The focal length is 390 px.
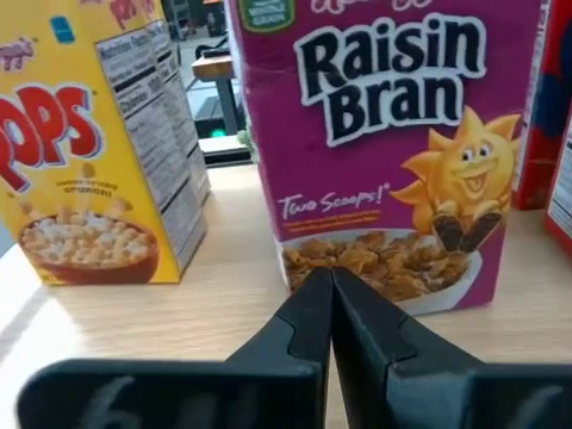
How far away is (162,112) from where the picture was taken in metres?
0.167

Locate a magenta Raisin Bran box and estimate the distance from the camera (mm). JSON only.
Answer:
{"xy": [392, 142], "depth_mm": 104}

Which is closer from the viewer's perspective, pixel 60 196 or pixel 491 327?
pixel 491 327

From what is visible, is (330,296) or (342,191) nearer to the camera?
(330,296)

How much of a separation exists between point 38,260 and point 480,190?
0.616 feet

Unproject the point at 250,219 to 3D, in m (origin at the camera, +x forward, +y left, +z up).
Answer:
(0.217, 0.019, -0.003)

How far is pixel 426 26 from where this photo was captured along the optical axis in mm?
90

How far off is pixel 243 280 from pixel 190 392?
140 mm

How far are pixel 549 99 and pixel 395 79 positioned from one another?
0.104 metres

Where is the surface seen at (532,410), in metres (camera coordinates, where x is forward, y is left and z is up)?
(0.035, -0.023, -0.019)

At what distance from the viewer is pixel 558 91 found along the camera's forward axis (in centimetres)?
15.5

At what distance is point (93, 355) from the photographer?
15.4 cm

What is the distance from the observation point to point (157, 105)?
6.44 inches

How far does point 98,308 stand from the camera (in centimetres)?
17.3

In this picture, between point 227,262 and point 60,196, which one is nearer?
point 60,196

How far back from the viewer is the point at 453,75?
95 millimetres

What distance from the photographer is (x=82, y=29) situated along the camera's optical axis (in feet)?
0.404

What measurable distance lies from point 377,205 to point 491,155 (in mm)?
34
